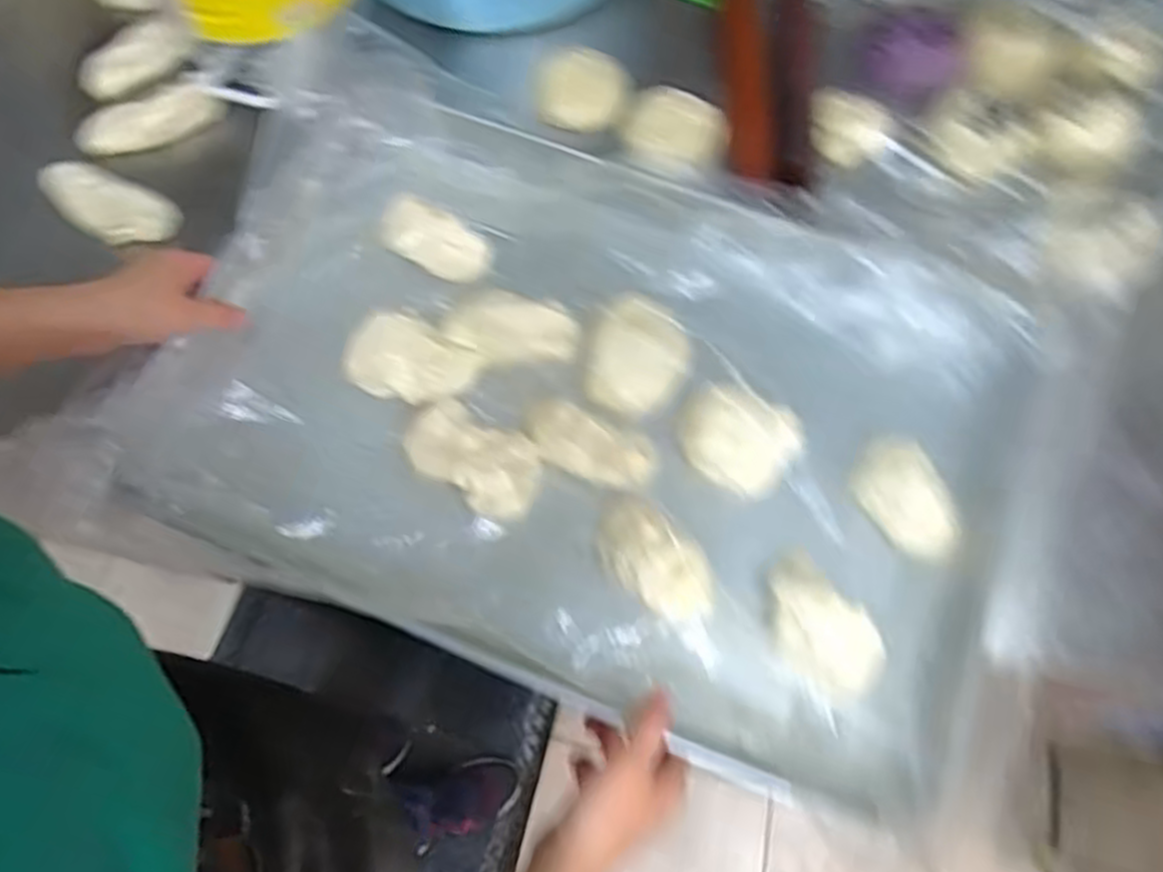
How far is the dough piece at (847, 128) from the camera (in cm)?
69.9
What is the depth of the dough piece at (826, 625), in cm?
51.5
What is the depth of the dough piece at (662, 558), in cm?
53.2
